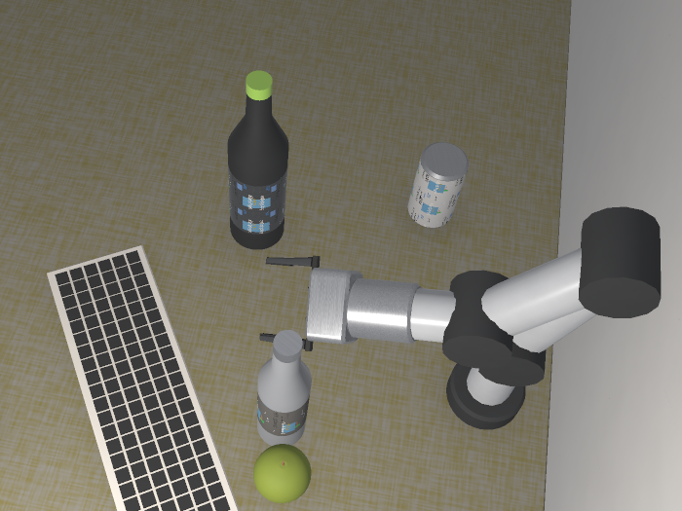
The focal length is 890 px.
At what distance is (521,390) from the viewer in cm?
112.3

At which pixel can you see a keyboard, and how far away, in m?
(144, 407), 1.090 m

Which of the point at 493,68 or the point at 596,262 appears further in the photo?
the point at 493,68

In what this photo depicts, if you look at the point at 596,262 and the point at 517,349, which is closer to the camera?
the point at 596,262

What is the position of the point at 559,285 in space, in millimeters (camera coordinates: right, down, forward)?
(213, 29, 865)

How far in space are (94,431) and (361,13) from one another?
32.64 inches

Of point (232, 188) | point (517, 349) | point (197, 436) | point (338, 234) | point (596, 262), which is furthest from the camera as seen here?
point (338, 234)

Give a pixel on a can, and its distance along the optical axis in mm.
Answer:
(437, 184), 1192 mm

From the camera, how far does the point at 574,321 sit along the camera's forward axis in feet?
2.965

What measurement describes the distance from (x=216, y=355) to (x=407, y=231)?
33.1 centimetres

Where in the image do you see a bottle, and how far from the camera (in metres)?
[257,169], 1.083 metres

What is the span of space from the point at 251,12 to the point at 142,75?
0.736ft

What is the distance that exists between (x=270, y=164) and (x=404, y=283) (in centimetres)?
23.6

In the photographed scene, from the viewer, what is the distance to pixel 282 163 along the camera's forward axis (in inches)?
43.16

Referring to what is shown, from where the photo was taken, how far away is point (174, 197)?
1.274 metres

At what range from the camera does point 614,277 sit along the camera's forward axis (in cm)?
80.5

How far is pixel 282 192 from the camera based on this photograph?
115.3cm

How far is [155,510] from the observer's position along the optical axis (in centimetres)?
102.2

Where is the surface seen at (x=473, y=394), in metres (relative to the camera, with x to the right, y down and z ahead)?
(0.166, 0.173, 1.106)

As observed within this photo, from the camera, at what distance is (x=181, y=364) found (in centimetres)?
112.4
